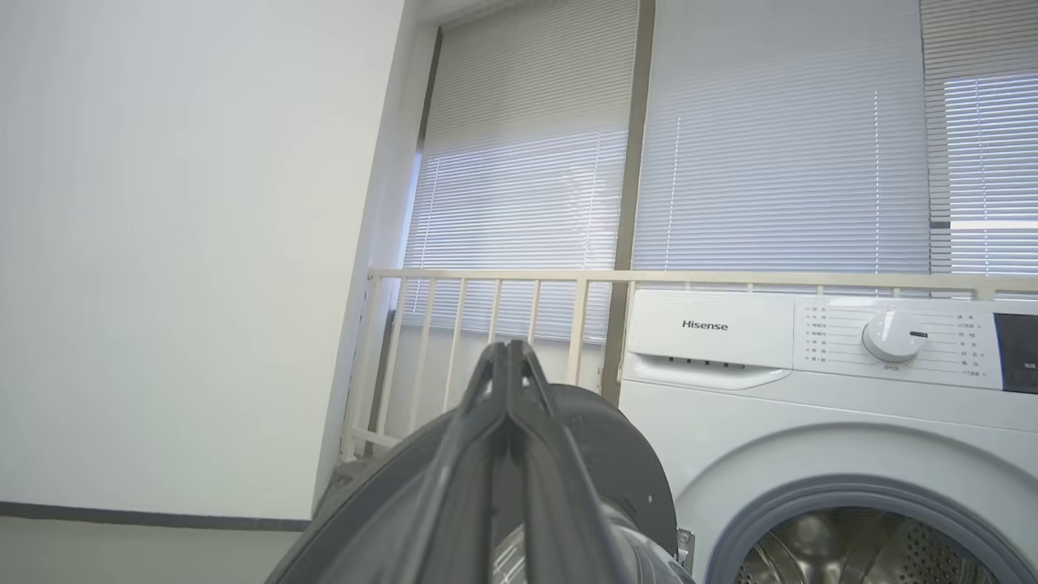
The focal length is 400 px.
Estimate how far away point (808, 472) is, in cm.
40.7
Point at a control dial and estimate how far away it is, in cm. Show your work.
Pixel: (892, 335)
Edge pixels: (875, 355), (915, 316)
Apparent size = sqrt((915 - 875)**2 + (355 - 316)**2) = 56 px
Physical size ~ 5.6 cm
Distance = focal length * physical size / apparent size = 400 * 5.6 / 56 = 40.0 cm
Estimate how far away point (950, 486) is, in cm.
34.9
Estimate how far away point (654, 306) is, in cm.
51.7
